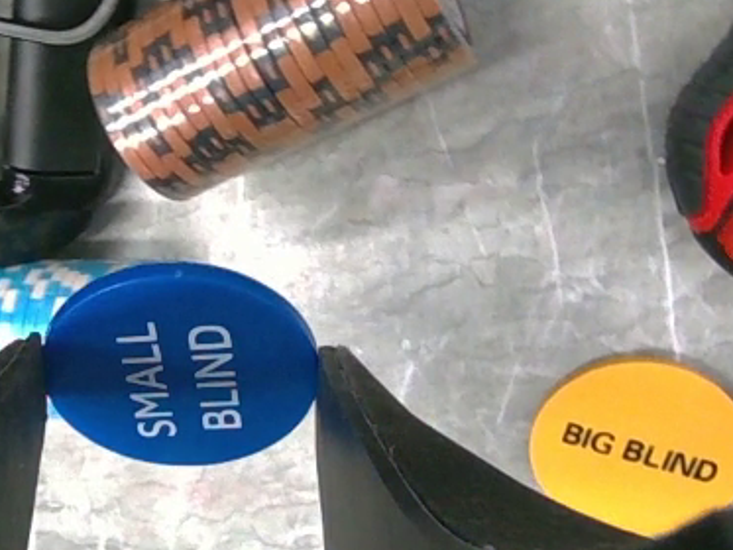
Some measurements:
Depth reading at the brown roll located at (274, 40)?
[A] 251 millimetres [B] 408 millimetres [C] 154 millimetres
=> C
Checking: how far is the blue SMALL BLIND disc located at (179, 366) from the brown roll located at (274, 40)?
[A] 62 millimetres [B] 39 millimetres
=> A
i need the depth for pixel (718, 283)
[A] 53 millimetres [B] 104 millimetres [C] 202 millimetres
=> C
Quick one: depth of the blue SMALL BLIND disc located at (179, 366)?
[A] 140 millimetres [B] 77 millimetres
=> A
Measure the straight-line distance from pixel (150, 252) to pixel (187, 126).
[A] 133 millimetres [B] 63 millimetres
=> B
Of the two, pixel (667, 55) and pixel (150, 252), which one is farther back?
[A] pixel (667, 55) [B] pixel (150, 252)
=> B
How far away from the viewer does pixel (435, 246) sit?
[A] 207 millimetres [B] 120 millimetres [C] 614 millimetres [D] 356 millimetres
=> A
